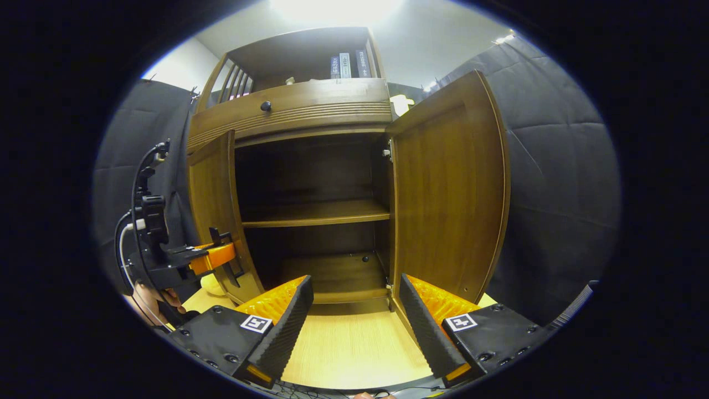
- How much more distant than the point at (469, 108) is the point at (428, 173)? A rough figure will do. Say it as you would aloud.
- twelve centimetres
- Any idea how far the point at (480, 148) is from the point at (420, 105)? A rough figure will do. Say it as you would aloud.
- thirteen centimetres
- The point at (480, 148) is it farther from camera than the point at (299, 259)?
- no
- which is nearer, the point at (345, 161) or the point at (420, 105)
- the point at (420, 105)
